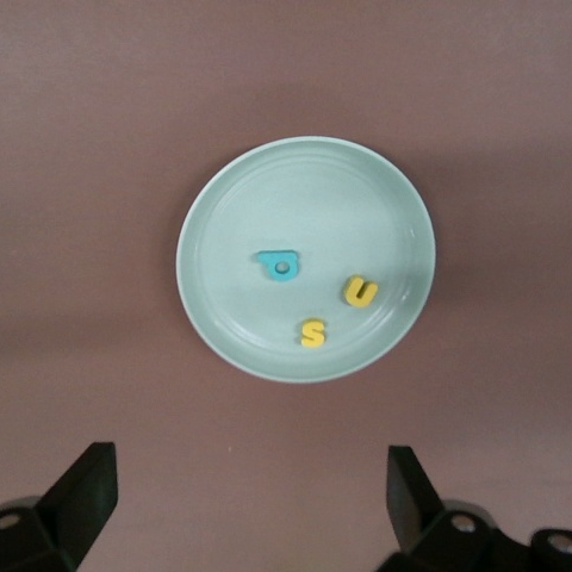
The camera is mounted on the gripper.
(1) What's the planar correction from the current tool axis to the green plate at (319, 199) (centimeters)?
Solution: right by 3.8, up by 10.5
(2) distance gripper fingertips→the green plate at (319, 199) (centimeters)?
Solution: 23.4
